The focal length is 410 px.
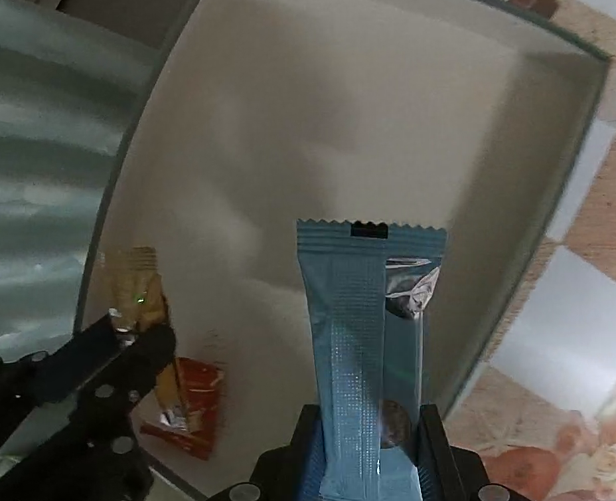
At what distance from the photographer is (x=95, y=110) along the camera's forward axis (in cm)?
52.4

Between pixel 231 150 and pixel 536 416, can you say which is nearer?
pixel 536 416

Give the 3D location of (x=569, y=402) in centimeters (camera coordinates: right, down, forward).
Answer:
(13.5, 7.7, 17.0)

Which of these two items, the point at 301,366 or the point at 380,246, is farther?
the point at 301,366

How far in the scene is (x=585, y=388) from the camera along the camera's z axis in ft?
0.55

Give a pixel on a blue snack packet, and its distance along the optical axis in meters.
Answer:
[360,336], 0.104 meters

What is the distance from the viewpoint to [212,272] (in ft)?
0.81

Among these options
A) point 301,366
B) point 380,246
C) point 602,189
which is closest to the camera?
point 380,246

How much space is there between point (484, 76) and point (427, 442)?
180mm

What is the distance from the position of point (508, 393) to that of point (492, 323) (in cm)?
4.0

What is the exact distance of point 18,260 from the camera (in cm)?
39.8

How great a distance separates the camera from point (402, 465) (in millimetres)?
105

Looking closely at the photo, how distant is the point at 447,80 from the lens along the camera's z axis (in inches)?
7.66

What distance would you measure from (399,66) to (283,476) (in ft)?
0.66

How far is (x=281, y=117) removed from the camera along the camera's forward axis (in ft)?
0.76

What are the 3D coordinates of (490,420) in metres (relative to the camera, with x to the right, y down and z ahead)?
(0.094, 0.087, 0.185)

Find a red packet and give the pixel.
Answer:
[191,402]

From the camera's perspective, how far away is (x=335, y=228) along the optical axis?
4.06 inches

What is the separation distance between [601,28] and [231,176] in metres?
0.24

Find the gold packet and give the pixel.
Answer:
(138,283)
